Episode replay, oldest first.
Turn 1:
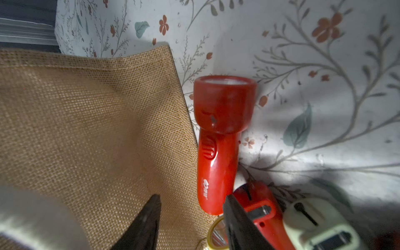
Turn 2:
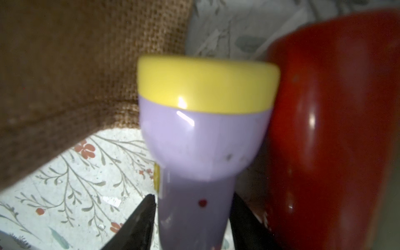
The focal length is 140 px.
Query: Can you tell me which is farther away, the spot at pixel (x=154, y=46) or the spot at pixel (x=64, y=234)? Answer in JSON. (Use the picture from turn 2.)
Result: {"answer": "spot at pixel (x=64, y=234)"}
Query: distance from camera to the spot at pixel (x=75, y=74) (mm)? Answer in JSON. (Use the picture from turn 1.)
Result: {"answer_mm": 119}
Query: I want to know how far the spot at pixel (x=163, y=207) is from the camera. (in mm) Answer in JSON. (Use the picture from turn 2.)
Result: {"answer_mm": 66}
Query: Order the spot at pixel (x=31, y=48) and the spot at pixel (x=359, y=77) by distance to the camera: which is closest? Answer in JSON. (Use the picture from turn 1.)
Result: {"answer": "spot at pixel (x=359, y=77)"}
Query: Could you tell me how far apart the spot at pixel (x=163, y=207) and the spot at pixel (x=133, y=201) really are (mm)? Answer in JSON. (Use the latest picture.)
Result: {"answer_mm": 56}
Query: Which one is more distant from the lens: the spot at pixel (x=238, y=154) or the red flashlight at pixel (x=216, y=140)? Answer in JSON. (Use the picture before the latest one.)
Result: {"answer": "spot at pixel (x=238, y=154)"}
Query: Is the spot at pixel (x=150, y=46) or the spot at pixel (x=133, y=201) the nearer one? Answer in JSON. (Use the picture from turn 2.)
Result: {"answer": "spot at pixel (x=150, y=46)"}
